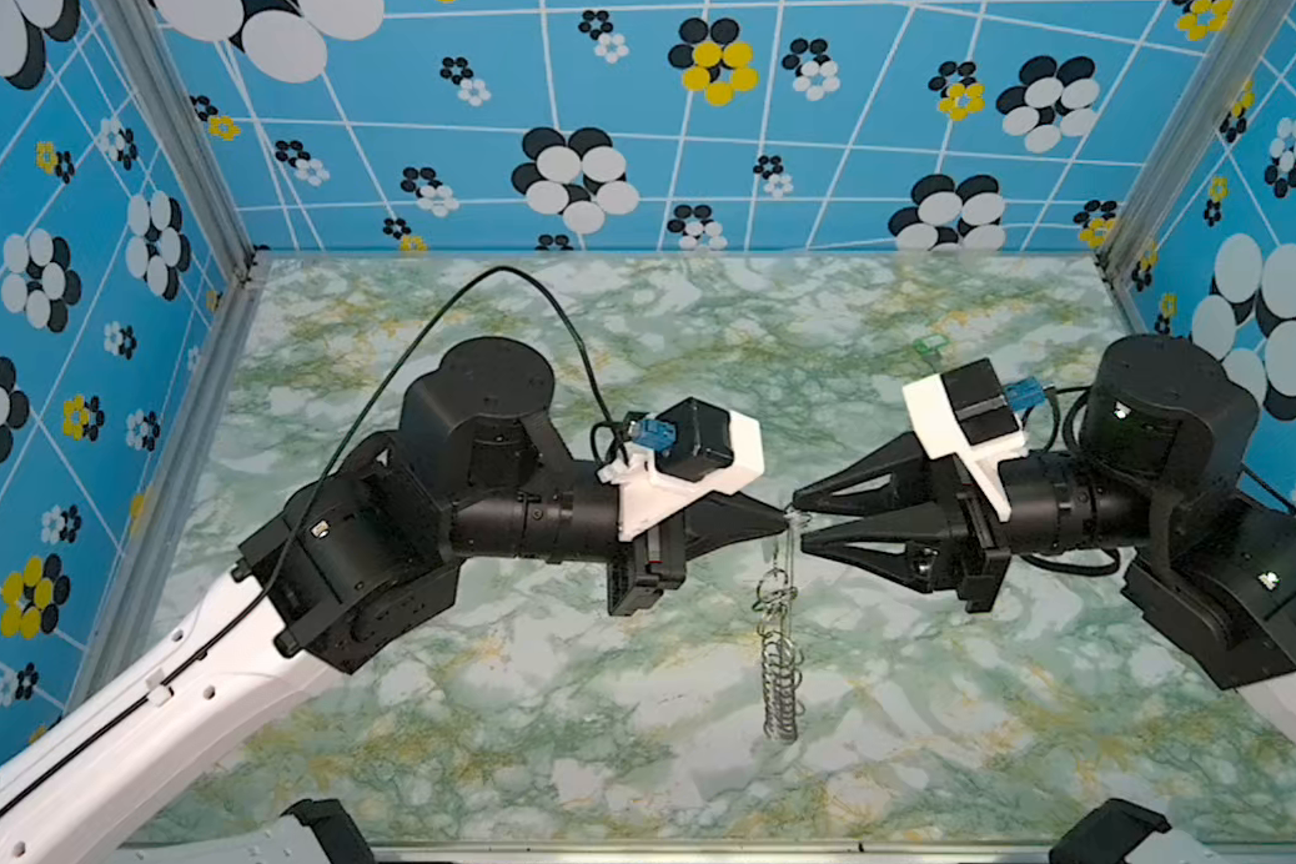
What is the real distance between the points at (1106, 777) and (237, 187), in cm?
114.7
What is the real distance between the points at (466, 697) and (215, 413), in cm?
47.6
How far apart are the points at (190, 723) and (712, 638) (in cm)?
58.2
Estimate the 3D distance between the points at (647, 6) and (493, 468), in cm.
70.4
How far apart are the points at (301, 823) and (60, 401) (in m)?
0.485
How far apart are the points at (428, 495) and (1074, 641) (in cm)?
73.8
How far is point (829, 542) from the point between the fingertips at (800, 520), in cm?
2.3
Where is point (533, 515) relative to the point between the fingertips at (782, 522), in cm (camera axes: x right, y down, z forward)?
-14.0, -1.5, -5.6
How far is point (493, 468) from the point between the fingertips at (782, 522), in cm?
18.9
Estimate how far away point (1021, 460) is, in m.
0.516
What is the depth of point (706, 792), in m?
0.812
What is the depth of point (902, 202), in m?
1.197
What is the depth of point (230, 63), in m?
1.038
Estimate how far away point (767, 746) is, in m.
0.835
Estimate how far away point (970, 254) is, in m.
1.237
